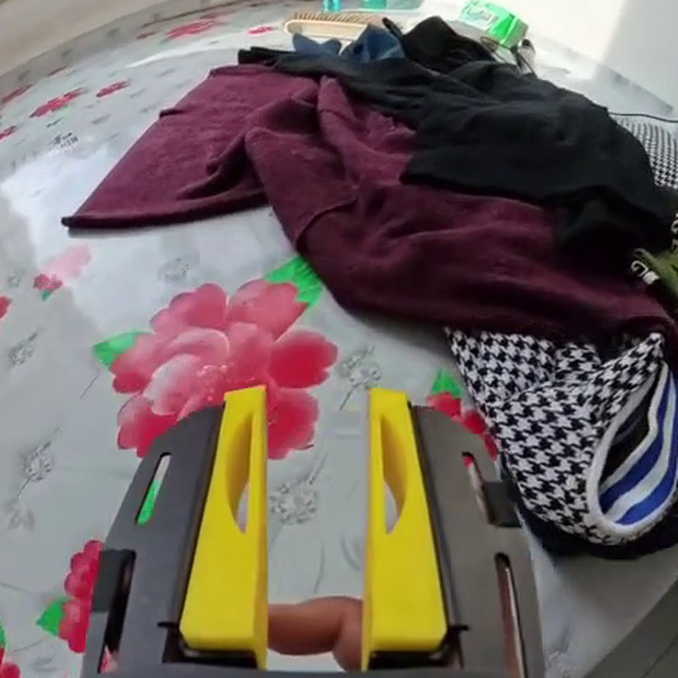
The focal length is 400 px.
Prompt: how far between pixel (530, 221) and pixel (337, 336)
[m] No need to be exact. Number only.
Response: 0.24

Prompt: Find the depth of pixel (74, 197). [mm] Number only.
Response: 620

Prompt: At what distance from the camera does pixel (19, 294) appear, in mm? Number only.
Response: 486

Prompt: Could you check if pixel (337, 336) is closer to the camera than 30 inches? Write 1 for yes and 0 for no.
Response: 1

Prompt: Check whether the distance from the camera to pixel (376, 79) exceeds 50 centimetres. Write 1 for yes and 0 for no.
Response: 1

